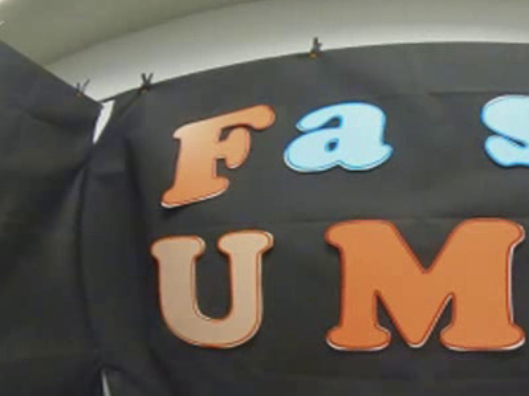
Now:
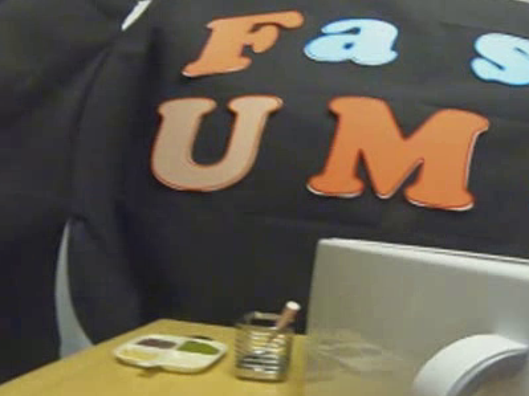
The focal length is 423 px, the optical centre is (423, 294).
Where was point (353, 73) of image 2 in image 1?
[346, 184]
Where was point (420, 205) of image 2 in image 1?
[462, 350]
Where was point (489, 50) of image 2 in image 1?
[502, 122]
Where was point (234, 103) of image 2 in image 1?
[223, 243]
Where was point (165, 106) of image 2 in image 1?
[156, 247]
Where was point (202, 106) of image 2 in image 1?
[192, 247]
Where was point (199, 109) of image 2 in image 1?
[190, 250]
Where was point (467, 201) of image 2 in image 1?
[517, 337]
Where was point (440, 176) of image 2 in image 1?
[479, 311]
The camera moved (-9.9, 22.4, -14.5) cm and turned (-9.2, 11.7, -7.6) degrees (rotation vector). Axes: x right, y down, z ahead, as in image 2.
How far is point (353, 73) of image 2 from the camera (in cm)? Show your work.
Match in image 1: (346, 184)
Lens distortion: too large to triangulate
Depth by eye ≈ 93.3 cm
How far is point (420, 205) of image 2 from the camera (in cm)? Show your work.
Match in image 1: (462, 350)
Lens distortion: too large to triangulate
Depth by eye ≈ 98.0 cm
